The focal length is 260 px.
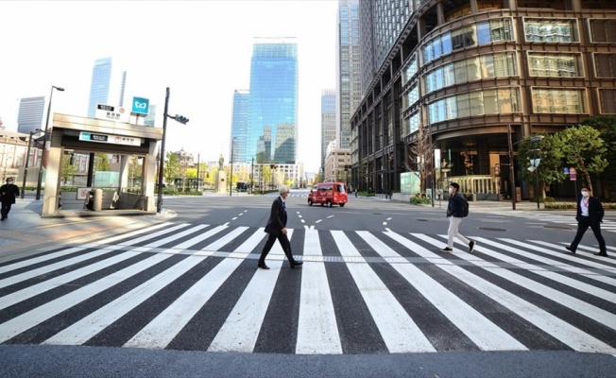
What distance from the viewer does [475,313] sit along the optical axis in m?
3.78

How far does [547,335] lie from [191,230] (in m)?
10.9

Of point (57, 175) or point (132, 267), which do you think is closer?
point (132, 267)

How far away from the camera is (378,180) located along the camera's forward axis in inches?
2630

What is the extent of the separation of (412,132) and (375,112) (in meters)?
25.1

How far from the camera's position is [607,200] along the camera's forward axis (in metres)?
29.7

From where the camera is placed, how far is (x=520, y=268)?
6.09 m

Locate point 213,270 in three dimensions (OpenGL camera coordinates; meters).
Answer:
(-2.03, -1.75, -5.60)

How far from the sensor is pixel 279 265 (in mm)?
6137

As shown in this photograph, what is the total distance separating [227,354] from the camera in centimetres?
270

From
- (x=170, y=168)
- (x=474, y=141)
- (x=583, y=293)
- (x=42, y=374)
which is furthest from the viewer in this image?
(x=170, y=168)

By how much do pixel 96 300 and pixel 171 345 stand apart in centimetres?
207

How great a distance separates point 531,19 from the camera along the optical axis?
33.5 meters

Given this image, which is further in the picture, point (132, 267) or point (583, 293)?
point (132, 267)

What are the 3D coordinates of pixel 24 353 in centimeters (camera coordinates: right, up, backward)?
(-285, -165, -263)

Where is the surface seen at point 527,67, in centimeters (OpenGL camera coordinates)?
(2760, 1525, -3291)

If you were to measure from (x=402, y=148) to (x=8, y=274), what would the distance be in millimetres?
54106

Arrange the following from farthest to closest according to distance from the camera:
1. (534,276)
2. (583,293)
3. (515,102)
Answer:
(515,102), (534,276), (583,293)

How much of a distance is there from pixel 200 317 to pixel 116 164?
1996 centimetres

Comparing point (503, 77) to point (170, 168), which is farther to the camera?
point (170, 168)

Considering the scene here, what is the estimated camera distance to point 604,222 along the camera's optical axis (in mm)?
15203

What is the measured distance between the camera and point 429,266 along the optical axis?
6219mm

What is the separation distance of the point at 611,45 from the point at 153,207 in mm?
53045
